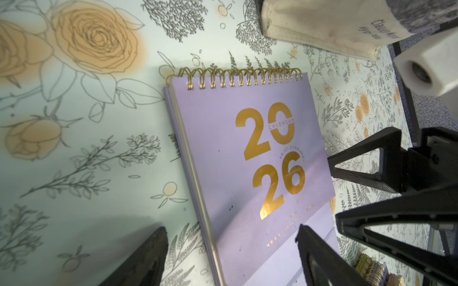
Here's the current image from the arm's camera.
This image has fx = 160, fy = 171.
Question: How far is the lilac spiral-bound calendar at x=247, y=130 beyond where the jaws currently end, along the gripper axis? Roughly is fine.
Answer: around 6 centimetres

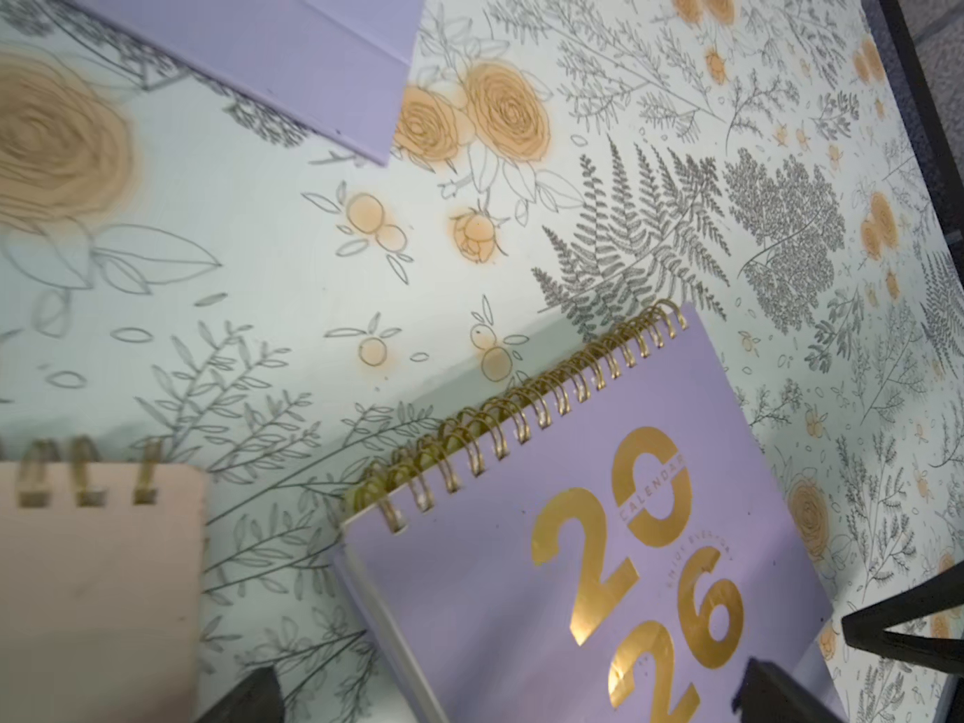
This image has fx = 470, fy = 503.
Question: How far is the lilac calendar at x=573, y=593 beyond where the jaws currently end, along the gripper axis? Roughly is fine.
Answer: around 3 centimetres

